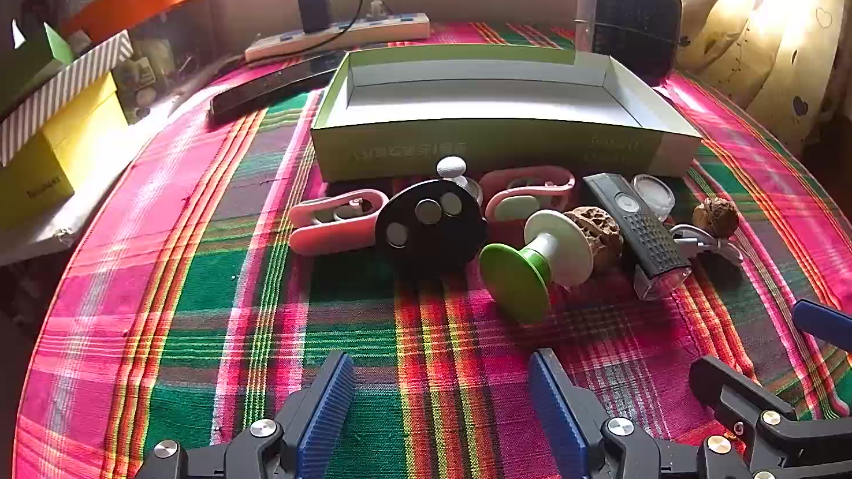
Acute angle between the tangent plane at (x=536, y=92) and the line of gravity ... 88°
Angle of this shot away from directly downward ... 44°
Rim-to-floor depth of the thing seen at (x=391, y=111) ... 3.4 centimetres
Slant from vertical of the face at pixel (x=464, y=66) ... 4°
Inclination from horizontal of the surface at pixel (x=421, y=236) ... 36°
